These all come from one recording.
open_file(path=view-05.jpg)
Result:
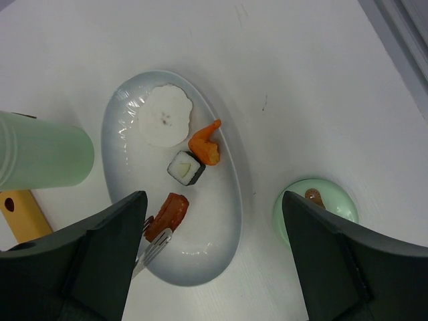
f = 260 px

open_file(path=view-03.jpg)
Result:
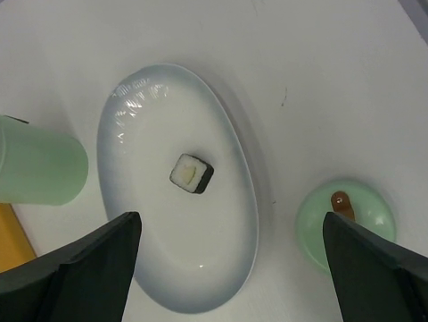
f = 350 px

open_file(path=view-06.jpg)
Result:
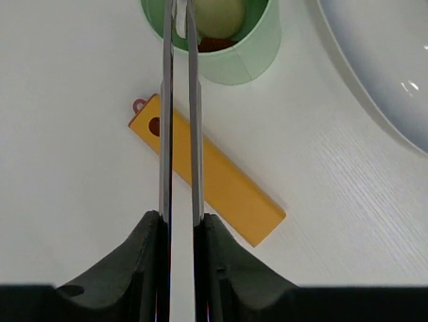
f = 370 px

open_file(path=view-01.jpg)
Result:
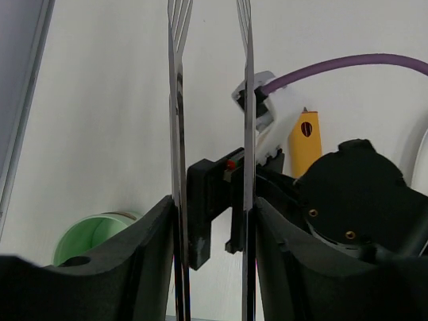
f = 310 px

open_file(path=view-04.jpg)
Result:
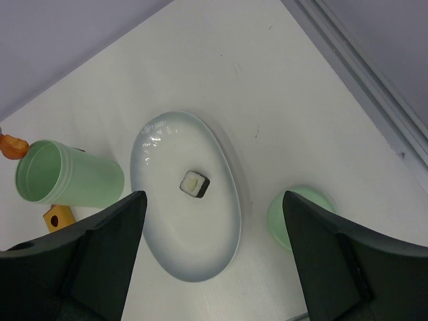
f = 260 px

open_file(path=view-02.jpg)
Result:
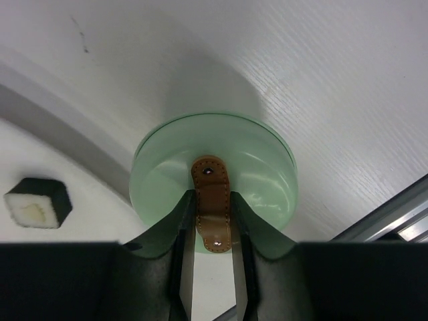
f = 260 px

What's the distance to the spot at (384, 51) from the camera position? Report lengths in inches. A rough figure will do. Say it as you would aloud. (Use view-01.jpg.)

Twenty-three inches.

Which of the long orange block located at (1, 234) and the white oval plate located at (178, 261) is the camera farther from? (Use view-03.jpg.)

The long orange block.

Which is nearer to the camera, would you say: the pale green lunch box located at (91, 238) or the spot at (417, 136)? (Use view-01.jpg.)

The pale green lunch box located at (91, 238).

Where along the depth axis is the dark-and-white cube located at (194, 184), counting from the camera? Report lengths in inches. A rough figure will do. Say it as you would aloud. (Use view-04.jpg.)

Eighteen inches.

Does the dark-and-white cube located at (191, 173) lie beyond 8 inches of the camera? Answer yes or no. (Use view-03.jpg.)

Yes.

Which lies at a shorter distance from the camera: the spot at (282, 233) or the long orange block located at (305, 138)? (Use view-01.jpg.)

The spot at (282, 233).

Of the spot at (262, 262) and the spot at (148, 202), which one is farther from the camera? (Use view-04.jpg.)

The spot at (148, 202).

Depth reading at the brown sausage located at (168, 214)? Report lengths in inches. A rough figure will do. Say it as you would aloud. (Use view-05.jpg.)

Thirteen inches.

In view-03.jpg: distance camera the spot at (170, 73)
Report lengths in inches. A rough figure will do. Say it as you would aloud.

Eighteen inches.

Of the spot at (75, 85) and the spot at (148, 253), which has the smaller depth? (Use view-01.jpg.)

The spot at (148, 253).

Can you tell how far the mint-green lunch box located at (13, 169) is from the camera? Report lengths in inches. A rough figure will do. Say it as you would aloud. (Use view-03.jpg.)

Sixteen inches.

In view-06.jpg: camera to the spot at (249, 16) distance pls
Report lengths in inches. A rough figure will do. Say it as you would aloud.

Fifteen inches.

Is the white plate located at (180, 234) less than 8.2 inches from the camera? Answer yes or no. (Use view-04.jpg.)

No.

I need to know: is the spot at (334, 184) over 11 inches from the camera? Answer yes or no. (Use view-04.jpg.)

Yes.

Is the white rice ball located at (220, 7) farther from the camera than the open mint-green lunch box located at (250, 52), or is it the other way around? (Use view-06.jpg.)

The white rice ball.

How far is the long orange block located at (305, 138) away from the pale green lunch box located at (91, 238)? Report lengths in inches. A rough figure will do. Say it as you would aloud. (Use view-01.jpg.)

Fifteen inches.

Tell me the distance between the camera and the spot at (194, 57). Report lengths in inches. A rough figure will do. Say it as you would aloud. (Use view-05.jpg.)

Sixteen inches.

